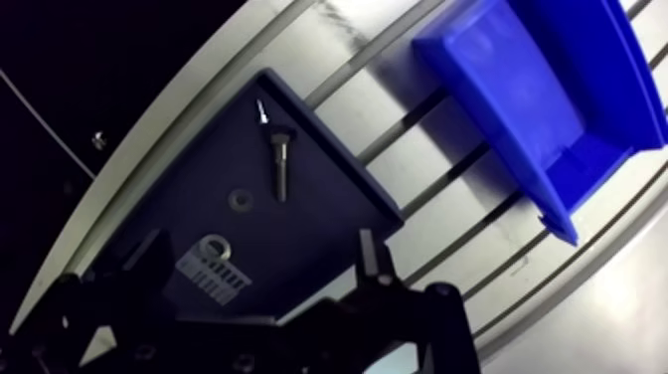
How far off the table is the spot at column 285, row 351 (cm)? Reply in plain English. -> Its height is 17.2 cm.
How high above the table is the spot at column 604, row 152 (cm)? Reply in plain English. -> It's 2.4 cm up.
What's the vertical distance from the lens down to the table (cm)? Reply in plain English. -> The camera is at 23.5 cm.
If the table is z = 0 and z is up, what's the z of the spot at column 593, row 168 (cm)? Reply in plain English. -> It's 2.7 cm up.
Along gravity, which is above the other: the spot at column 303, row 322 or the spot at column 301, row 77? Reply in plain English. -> The spot at column 303, row 322 is higher.
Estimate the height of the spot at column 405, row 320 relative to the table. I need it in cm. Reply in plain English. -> It's 14.2 cm up.
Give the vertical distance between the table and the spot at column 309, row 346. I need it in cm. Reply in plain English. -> It's 16.8 cm up.
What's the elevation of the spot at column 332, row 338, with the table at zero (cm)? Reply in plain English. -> Its height is 16.4 cm.
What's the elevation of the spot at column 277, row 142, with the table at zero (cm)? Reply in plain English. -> Its height is 2.3 cm.
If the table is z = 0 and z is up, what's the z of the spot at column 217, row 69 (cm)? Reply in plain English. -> It's 0.0 cm up.
